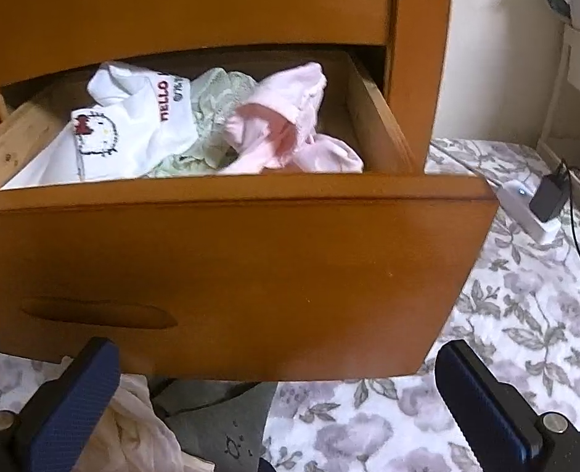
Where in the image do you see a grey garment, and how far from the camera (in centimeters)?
(225, 435), 26.9 cm
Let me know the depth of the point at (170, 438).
~22.6 cm
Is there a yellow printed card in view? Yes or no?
No
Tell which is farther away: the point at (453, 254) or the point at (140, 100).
The point at (140, 100)
